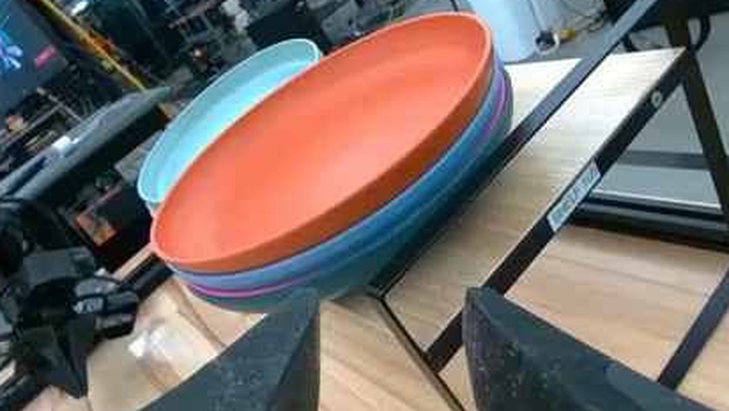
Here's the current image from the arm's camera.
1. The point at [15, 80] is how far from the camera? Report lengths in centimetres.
118.2
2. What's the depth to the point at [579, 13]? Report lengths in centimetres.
303.0
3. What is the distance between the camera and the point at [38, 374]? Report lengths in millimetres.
542
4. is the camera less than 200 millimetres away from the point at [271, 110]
no
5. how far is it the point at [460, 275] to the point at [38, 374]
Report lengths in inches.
19.2
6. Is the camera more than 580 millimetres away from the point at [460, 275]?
no
